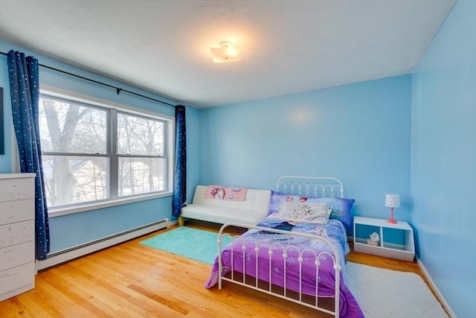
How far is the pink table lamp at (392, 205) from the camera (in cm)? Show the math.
Endpoints: (392, 193), (392, 223)
Actual span ≈ 39.9 cm
Span in the image = 223 - 193 = 30 px
Focal length ≈ 200 px
Distance = focal length · actual span / span in the image = 200 · 39.9 / 30 = 266.0 cm
